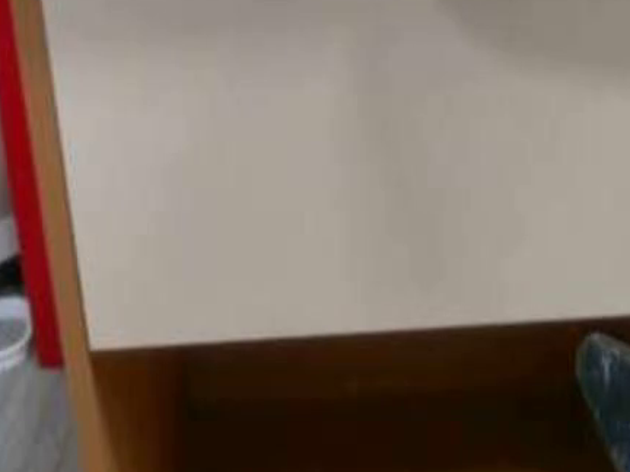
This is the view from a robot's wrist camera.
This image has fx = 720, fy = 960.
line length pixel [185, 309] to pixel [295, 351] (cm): 35
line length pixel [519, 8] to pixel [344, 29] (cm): 7
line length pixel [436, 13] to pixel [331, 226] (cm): 7
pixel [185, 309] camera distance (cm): 32
